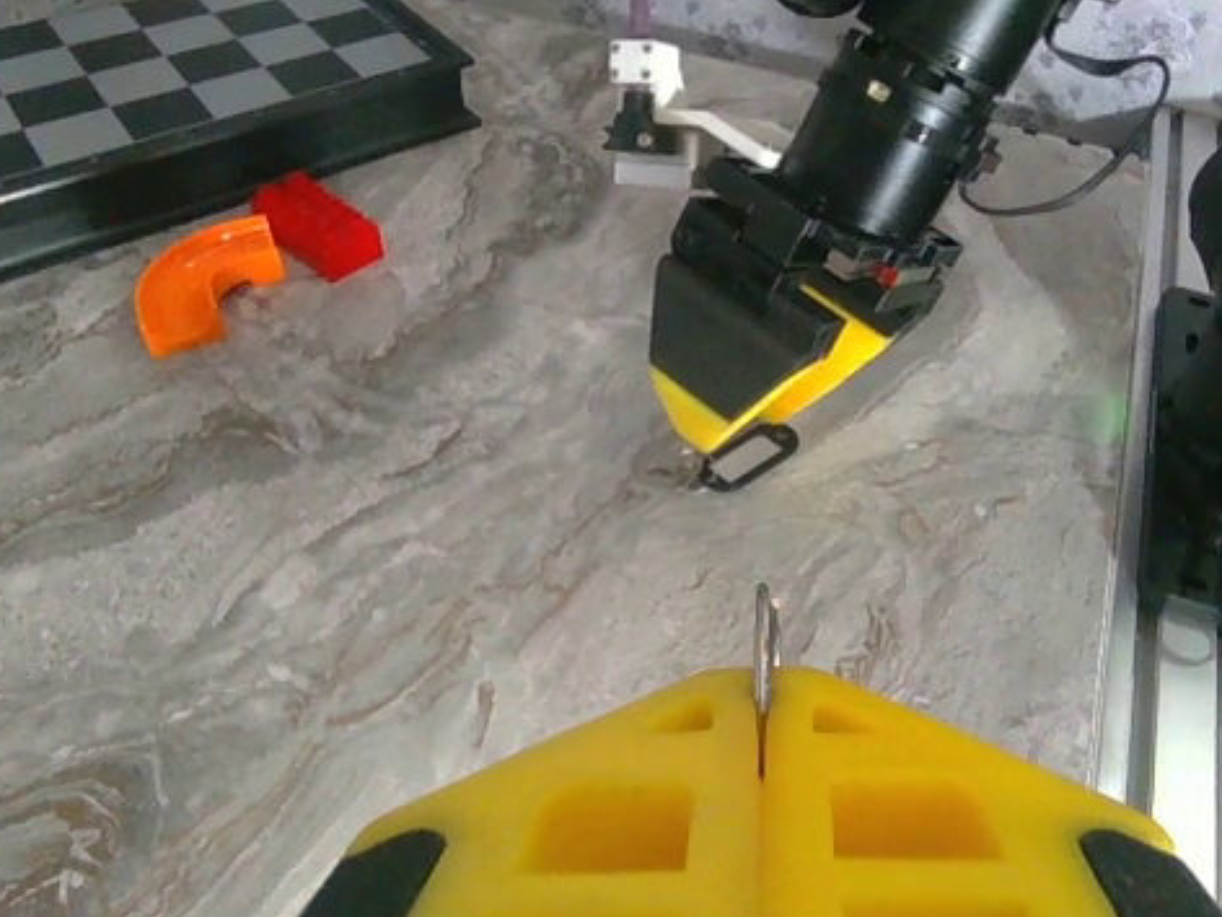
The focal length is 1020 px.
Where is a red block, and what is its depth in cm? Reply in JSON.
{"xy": [319, 226], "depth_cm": 48.7}
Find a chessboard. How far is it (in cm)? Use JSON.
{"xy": [66, 135], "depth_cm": 49.2}
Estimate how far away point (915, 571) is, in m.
0.39
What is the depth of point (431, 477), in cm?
40.7
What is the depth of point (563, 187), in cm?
55.9
